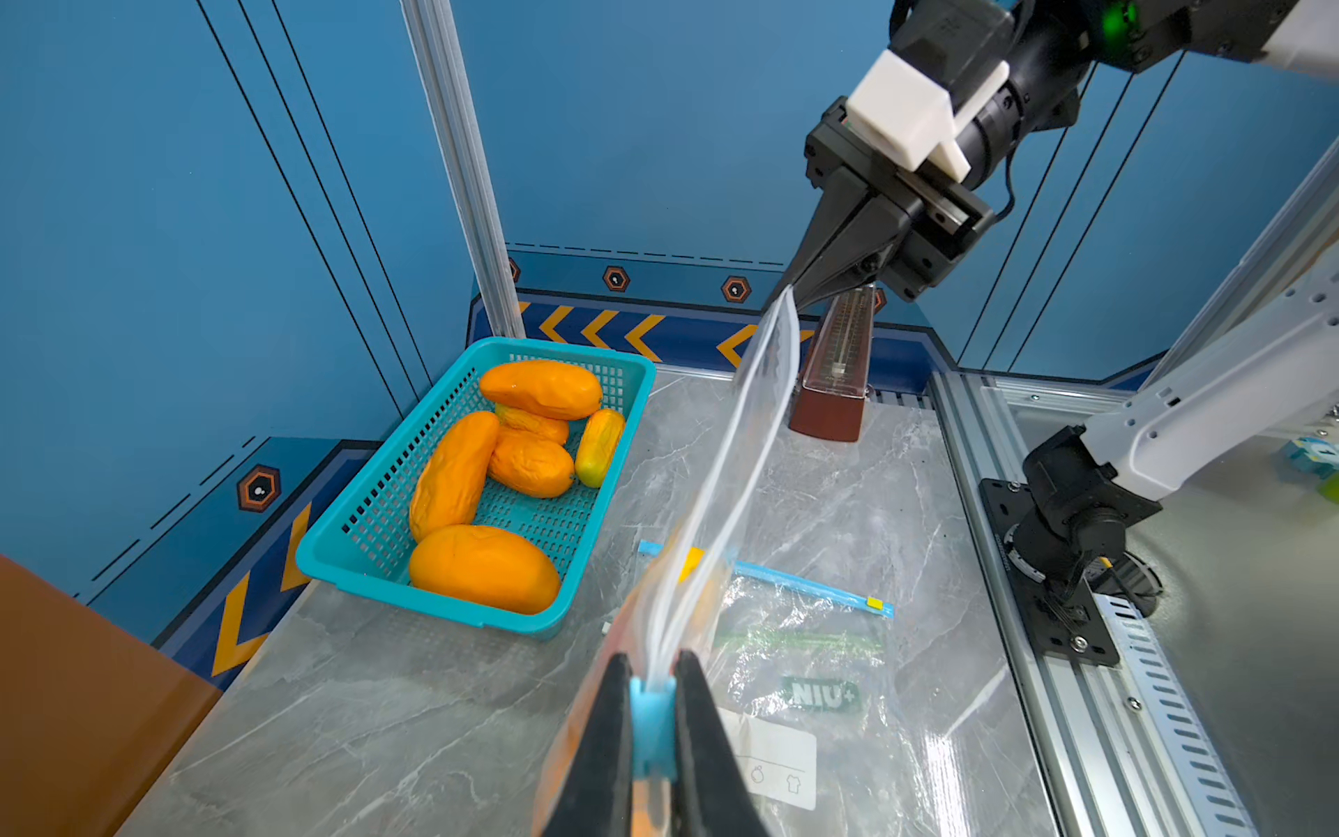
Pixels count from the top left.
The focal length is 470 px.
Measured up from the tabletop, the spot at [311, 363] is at 169 mm.
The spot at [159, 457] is 191 mm above the tabletop.
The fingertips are 366 mm off the tabletop.
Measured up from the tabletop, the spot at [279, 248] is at 277 mm.
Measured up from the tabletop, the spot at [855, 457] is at 0 mm.
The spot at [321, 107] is 369 mm above the tabletop.
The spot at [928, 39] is 445 mm above the tabletop.
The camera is 467 mm above the tabletop.
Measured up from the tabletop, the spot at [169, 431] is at 203 mm.
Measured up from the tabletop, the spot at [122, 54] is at 430 mm.
